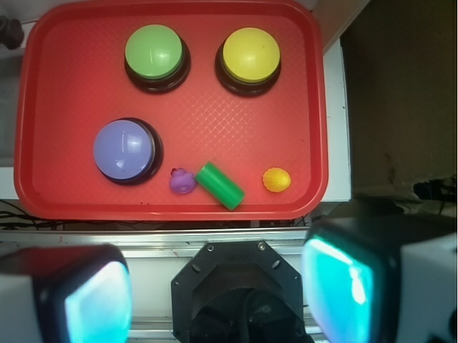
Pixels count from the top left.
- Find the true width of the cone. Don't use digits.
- three centimetres
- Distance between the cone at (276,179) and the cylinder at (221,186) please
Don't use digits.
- seven centimetres
